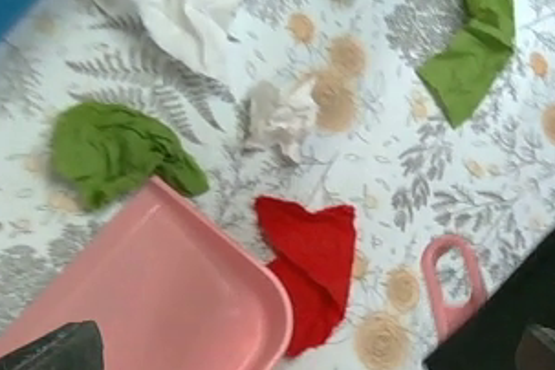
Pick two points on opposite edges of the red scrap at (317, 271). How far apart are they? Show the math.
Actual size ≈ 8.3 cm
Opposite edges: (303, 207), (332, 334)
Size in pixels = √((332 − 303)² + (334 − 207)²) = 130 px
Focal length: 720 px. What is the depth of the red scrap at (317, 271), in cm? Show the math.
Depth = focal length × actual size / size in pixels = 720 × 8.3 / 130 = 46.0 cm
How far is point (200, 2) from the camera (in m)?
0.455
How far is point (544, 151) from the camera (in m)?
0.587
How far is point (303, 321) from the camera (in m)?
0.452
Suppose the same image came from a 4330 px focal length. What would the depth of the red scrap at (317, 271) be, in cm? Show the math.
Depth = focal length × actual size / size in pixels = 4330 × 8.3 / 130 = 276.5 cm
